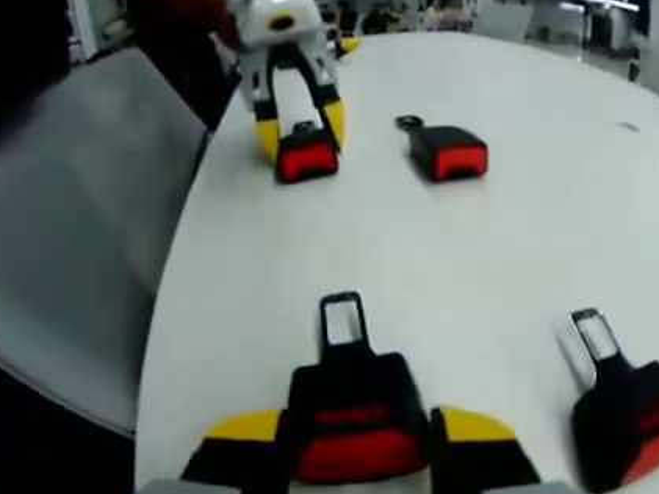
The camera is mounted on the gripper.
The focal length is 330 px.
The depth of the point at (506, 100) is 40.7 cm.
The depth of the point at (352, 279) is 18.5 cm.
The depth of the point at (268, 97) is 29.0 cm.
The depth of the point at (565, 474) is 8.1 cm.
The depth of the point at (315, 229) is 22.6 cm.
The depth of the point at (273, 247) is 21.9 cm.
